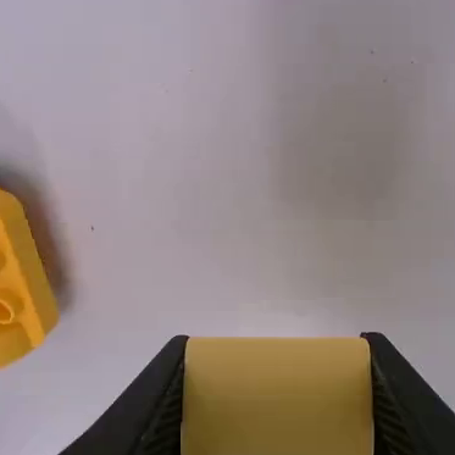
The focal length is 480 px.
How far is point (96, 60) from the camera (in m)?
0.129
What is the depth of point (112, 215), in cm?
14.9
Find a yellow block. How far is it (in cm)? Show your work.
Location: (271, 405)
Edge pixels: (183, 405), (371, 405)
Apparent size = 371 - 183 = 188 px
Real size: about 3.2 cm
Distance = focal length * real size / apparent size = 480 * 3.2 / 188 = 8.2 cm
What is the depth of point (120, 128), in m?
0.137
